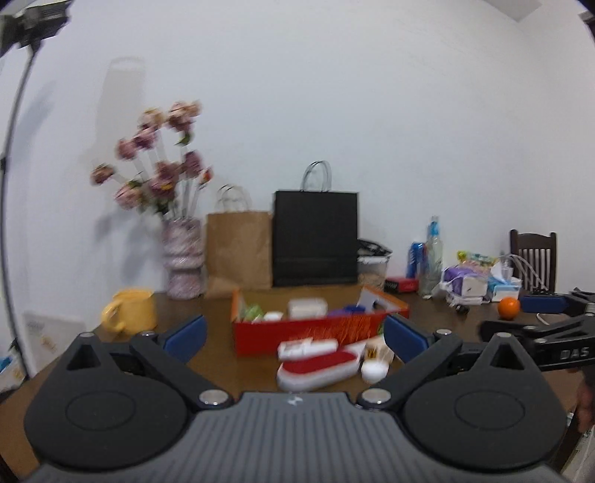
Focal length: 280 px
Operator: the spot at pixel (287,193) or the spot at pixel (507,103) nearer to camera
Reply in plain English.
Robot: The spot at pixel (287,193), I think.
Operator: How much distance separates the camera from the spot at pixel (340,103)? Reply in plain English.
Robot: About 35.0 inches from the camera.
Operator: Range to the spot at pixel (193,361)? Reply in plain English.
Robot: Depth: 16.3 inches.
